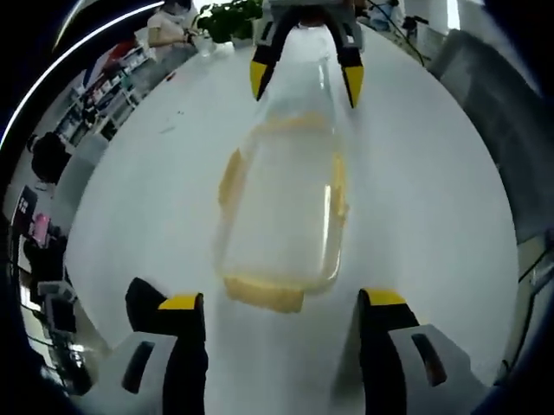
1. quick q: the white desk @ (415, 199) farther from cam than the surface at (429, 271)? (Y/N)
Y
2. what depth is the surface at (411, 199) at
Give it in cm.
I'd say 14.1 cm.
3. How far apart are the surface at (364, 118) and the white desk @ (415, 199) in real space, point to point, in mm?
About 121 mm, straight-line.
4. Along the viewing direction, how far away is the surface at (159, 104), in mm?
Looks like 450 mm.
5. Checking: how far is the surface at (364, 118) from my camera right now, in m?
Estimated at 0.196 m.
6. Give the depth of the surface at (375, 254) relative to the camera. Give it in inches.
Looks like 5.1 in.
